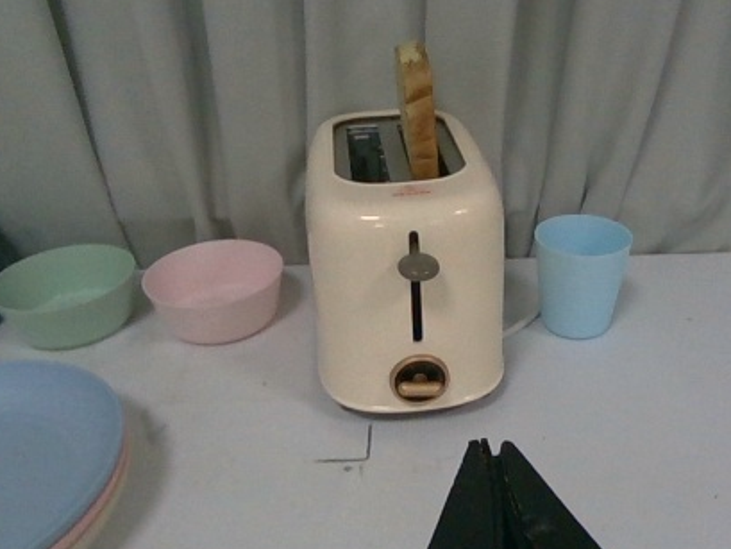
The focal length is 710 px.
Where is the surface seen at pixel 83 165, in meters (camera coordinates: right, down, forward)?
(-0.254, -0.098, 0.657)

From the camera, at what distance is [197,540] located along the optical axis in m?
0.424

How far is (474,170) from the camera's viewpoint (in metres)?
0.478

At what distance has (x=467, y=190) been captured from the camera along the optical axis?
45.3 cm

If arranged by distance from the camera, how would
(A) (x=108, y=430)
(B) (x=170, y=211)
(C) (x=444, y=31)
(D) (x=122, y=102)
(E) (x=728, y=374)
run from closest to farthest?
(A) (x=108, y=430), (E) (x=728, y=374), (C) (x=444, y=31), (D) (x=122, y=102), (B) (x=170, y=211)

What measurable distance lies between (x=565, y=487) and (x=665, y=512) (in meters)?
0.061

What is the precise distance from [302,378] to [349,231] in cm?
16.4

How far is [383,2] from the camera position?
1.880ft

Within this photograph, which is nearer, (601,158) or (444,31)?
(444,31)

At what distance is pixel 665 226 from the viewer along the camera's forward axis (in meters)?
0.670

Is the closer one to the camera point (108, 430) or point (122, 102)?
point (108, 430)

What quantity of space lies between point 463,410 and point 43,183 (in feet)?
1.420

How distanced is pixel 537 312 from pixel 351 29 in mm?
284

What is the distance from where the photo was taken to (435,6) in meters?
0.564

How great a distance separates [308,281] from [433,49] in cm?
24.7

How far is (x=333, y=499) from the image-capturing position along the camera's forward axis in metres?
0.443

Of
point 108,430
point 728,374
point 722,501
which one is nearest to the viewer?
point 722,501

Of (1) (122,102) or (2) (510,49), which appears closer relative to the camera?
(2) (510,49)

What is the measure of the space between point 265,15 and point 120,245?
10.63 inches

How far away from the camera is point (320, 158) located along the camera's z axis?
20.59 inches

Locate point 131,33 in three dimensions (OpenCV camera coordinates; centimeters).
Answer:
(-19.3, -19.9, 60.2)

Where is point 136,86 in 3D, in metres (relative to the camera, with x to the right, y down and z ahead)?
(-0.195, -0.161, 0.625)

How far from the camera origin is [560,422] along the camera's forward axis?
19.50 inches
